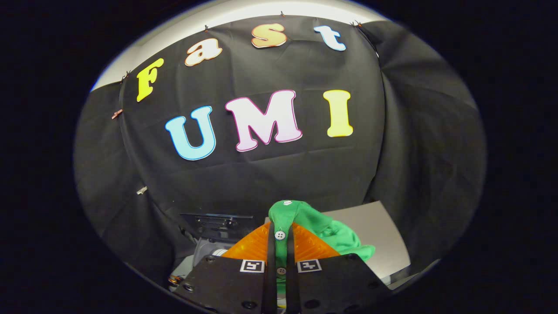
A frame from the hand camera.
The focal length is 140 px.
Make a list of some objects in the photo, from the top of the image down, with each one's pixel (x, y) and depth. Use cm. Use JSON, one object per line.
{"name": "yellow letter I", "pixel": [337, 99], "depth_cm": 66.4}
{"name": "pink letter M", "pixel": [247, 116], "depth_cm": 67.5}
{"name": "blue letter U", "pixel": [175, 126], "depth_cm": 62.6}
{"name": "black plastic part", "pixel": [230, 228], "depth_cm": 48.5}

